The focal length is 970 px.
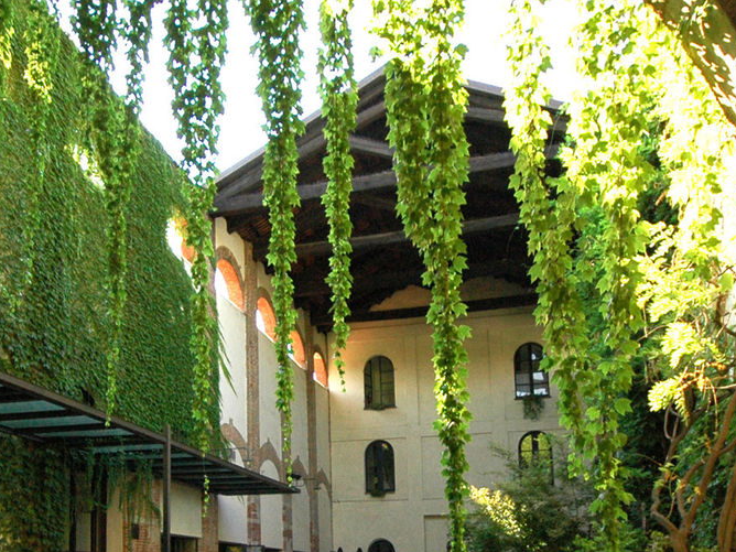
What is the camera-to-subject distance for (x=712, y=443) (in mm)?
8986

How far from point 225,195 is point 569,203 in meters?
15.7

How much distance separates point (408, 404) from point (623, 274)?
21.6m

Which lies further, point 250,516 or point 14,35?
point 250,516

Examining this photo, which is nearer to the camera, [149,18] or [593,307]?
[149,18]

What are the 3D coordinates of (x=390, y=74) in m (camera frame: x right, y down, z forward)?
(0.09, -0.92, 4.60)

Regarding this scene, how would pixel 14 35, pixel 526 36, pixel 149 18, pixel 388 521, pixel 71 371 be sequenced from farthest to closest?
1. pixel 388 521
2. pixel 71 371
3. pixel 14 35
4. pixel 149 18
5. pixel 526 36

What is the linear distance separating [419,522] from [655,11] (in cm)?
2162

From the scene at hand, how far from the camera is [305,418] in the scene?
23759 mm

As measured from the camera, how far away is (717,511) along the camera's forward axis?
11282mm

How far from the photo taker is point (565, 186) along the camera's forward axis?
4.36 metres

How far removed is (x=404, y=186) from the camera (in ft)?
14.5

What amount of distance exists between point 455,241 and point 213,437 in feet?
4.52

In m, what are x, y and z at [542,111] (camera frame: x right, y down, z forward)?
(0.80, -0.75, 4.65)

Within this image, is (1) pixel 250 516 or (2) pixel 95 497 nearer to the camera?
(2) pixel 95 497

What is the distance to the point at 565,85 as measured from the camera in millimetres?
4728

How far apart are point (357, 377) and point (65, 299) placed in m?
13.8

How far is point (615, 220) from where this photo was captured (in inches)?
173

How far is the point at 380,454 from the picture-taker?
84.3 ft

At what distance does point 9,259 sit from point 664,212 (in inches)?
337

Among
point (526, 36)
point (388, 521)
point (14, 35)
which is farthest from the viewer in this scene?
point (388, 521)

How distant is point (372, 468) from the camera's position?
2562 centimetres

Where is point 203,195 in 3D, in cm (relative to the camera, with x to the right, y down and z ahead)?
(-89, -43, 524)
